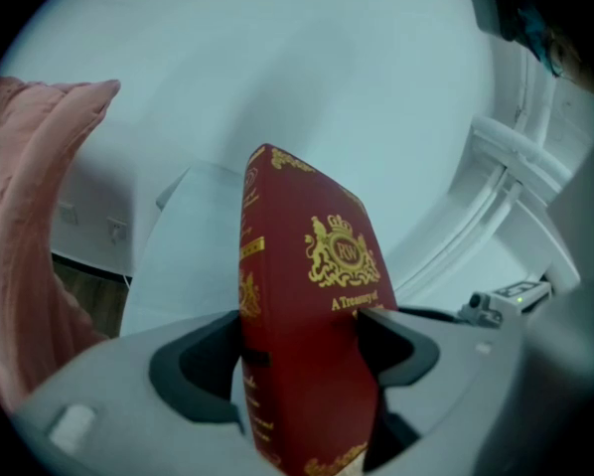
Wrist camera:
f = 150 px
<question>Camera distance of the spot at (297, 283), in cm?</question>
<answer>~9 centimetres</answer>
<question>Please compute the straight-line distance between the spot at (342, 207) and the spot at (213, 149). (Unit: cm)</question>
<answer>~42 centimetres</answer>
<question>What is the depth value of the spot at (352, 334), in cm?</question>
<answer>~10 centimetres</answer>
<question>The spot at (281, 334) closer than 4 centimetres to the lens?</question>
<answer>no</answer>
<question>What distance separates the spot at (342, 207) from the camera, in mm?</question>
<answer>~144 millimetres</answer>
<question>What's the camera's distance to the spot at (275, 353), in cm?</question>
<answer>~7 centimetres</answer>
